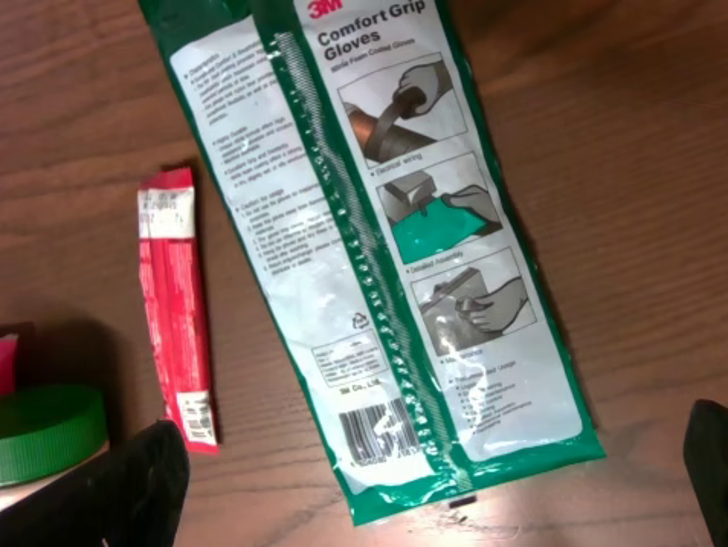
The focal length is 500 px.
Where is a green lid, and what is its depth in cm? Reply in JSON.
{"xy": [16, 437], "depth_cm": 22.3}
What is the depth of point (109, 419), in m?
0.28
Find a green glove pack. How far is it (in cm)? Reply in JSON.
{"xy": [324, 86], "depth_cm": 22.4}
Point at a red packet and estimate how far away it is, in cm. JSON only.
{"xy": [168, 193], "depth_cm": 24.6}
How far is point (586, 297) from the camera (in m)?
0.25
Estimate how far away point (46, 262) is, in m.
0.27
